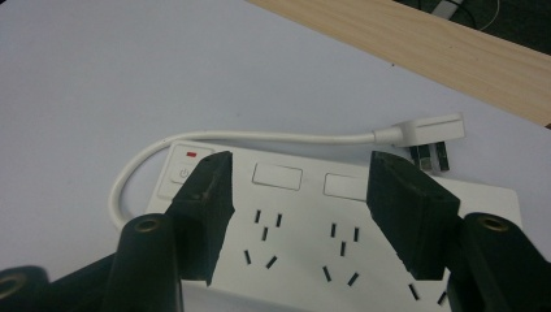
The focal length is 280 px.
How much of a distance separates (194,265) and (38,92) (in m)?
0.287

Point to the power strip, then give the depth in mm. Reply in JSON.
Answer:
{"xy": [312, 247], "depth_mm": 155}

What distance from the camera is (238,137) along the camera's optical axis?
206 millimetres

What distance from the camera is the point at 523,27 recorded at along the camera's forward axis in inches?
41.96

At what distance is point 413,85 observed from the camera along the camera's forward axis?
22.3 cm

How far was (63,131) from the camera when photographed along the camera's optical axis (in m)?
0.237

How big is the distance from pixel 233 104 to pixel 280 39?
0.080 metres

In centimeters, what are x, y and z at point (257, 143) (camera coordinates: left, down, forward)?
(1.3, -0.9, 21.3)

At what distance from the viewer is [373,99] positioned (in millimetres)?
221

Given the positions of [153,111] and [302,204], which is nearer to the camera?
[302,204]

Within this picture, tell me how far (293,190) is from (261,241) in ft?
0.113

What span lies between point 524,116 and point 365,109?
0.129 meters

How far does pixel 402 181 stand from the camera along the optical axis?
0.081m

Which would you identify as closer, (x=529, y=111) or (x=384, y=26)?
(x=529, y=111)

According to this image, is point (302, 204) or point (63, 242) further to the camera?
point (63, 242)

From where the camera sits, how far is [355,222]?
0.519ft

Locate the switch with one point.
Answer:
(183,170)

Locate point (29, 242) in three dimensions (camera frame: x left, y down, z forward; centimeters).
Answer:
(17.3, 6.1, 19.8)

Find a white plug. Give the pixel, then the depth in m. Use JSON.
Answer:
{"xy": [426, 133], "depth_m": 0.168}

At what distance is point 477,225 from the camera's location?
6.6cm
